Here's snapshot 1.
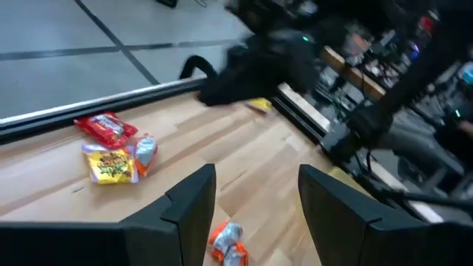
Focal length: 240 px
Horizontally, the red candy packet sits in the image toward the left.
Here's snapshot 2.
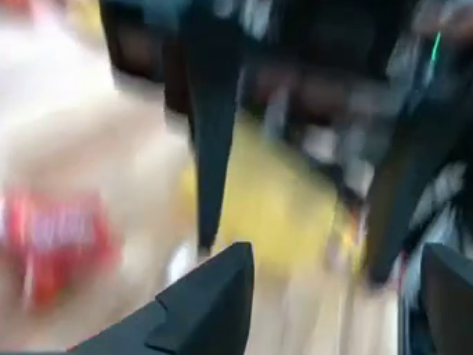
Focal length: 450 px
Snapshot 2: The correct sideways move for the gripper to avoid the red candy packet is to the right.
